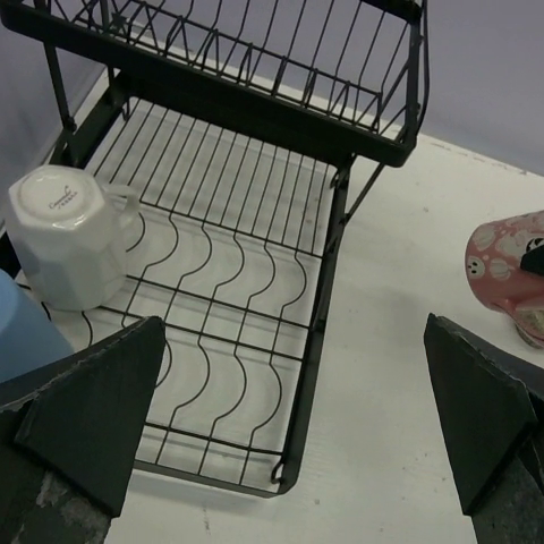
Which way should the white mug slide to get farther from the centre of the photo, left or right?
left
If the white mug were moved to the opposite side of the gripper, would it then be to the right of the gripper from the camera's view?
yes
